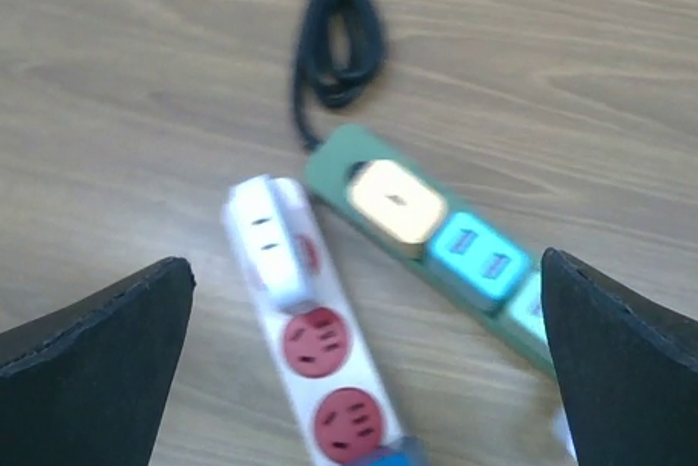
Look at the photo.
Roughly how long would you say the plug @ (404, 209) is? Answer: approximately 1.8 inches
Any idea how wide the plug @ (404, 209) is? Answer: approximately 1.2 inches
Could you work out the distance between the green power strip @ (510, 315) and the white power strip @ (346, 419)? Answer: approximately 3.9 inches
